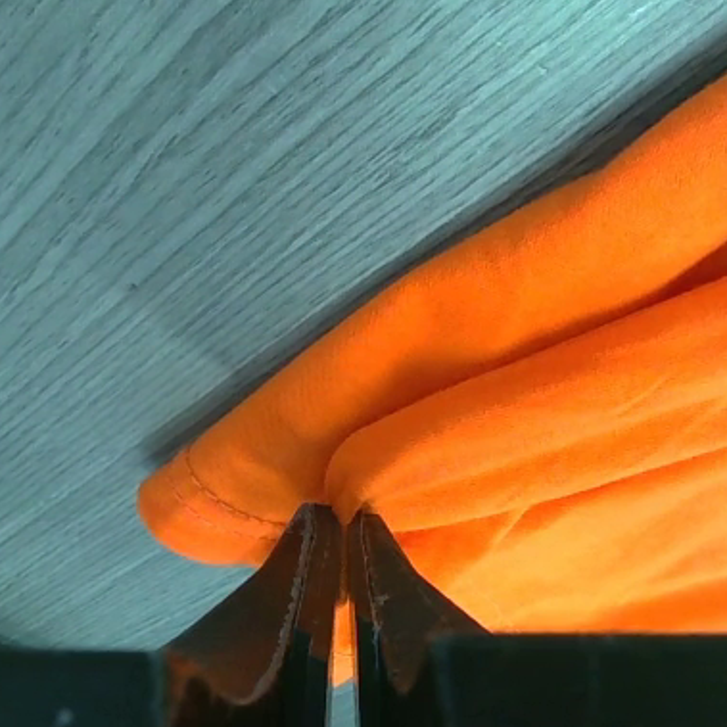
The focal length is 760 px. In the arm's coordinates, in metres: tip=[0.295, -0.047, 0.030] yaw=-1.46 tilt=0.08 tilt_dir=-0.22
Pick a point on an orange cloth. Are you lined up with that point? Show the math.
Orange cloth: at (668, 403)
Spot straight below the gripper: (338, 479)
Offset right in the picture ≈ 0.060 m
Offset up in the picture ≈ 0.025 m
Picture right, in the arm's axes = (cos(yaw), sin(yaw)) = (cos(-1.46), sin(-1.46)) = (0.111, -0.994)
Picture up, in the arm's axes = (-sin(yaw), cos(yaw)) = (0.994, 0.111)
Move = offset right × picture right + offset up × picture up = 0.060 × (0.111, -0.994) + 0.025 × (0.994, 0.111) = (0.032, -0.057) m
Target = tip + move = (0.295, -0.047) + (0.032, -0.057) = (0.327, -0.104) m
Length of the move = √(0.032² + (-0.057)²) = 0.065 m
Lined up (within 0.02 m)? 0.065 ≥ 0.02, so no
